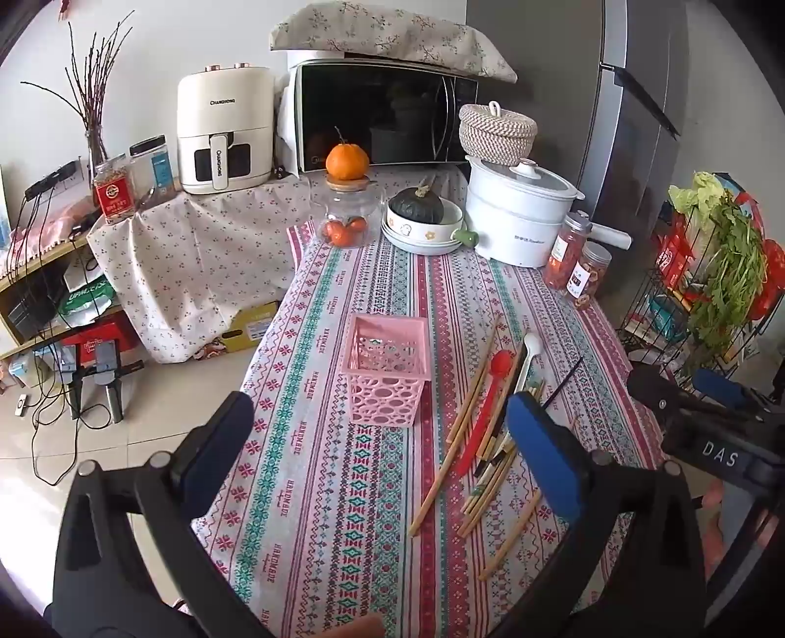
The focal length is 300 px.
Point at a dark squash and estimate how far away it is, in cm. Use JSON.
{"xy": [421, 204], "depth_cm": 52.1}
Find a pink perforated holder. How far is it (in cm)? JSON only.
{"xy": [388, 351], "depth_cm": 32.1}
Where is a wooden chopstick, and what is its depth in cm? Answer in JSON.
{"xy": [470, 399], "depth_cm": 33.0}
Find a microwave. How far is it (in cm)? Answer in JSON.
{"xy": [396, 109], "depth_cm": 56.6}
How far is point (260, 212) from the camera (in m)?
0.626
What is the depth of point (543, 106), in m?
0.586
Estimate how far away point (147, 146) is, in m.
0.438
